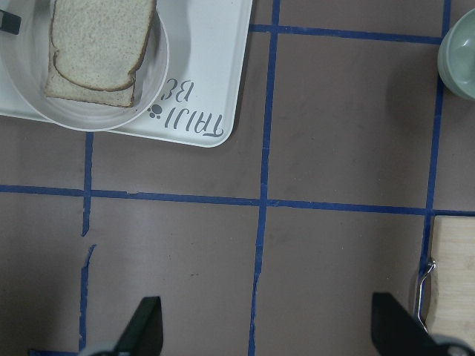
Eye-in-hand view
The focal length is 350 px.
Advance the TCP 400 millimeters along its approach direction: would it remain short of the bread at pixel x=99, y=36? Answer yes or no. No.
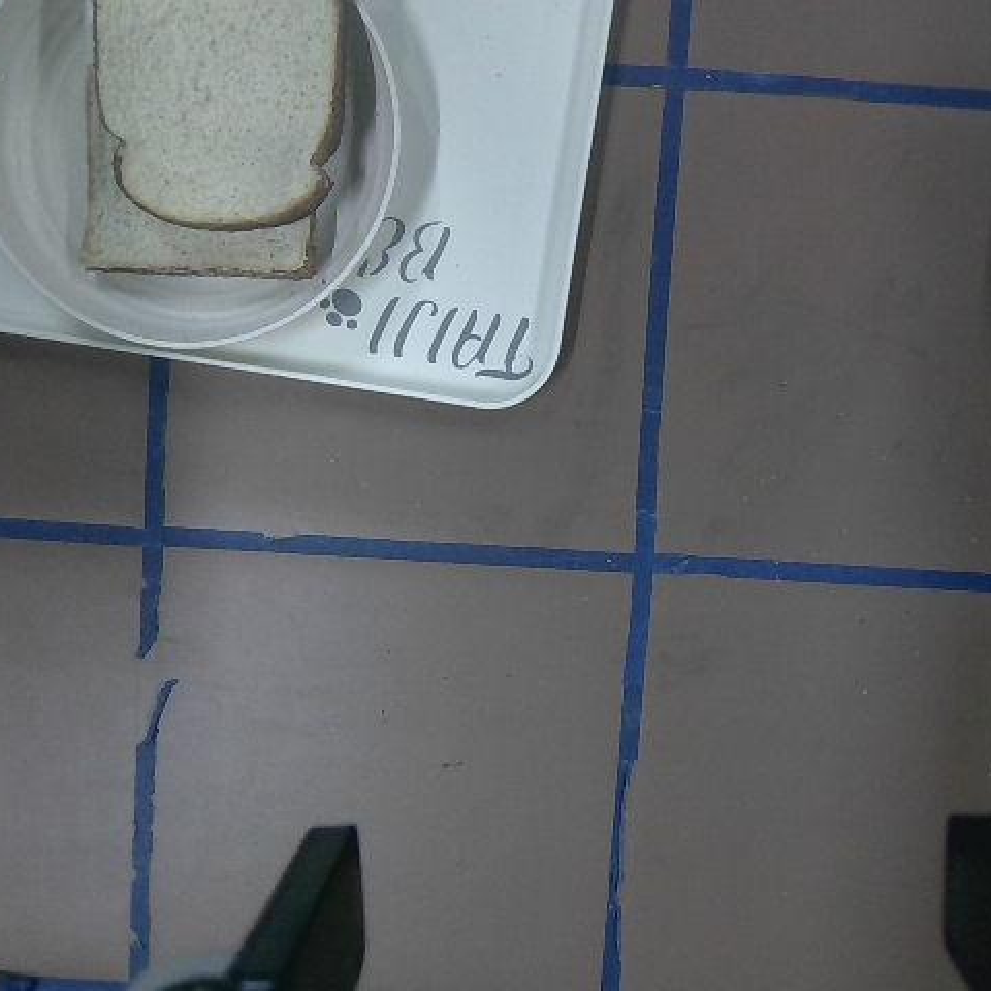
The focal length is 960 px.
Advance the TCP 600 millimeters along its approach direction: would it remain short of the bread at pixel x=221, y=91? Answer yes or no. No.
